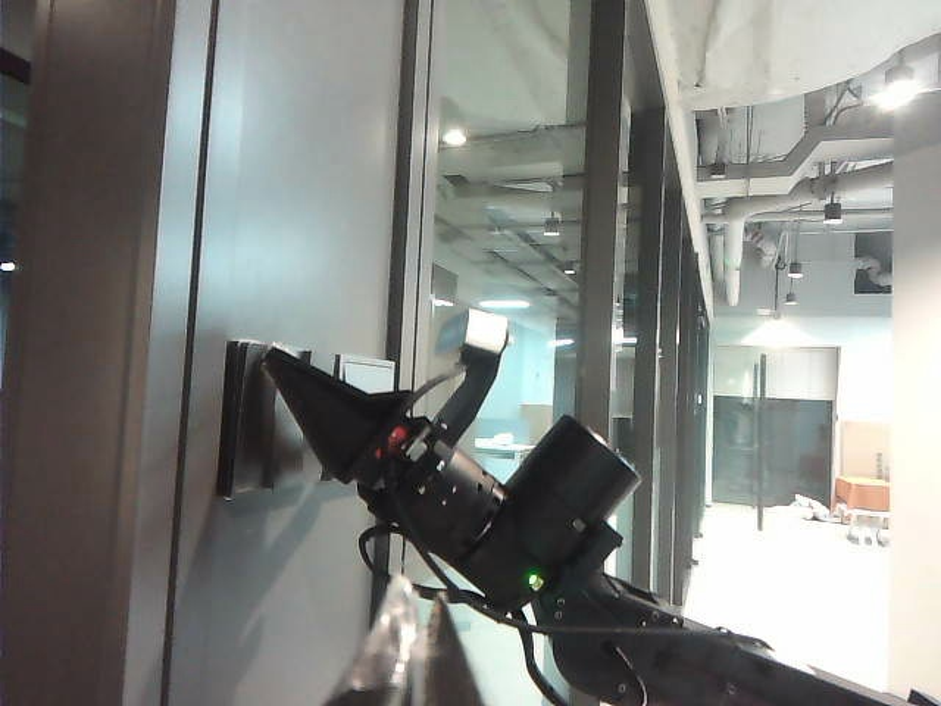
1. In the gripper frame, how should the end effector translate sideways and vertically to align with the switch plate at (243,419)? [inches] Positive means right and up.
[-5.1, -5.4]
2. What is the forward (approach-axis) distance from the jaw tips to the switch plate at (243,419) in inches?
9.7
